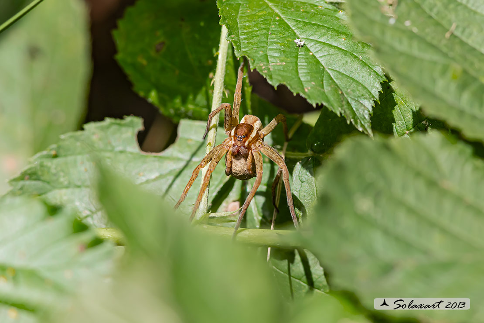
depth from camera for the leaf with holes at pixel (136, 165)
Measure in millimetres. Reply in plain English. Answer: Looks like 161 mm.
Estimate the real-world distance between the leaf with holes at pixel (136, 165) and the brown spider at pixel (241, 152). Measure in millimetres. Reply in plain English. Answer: Roughly 33 mm.
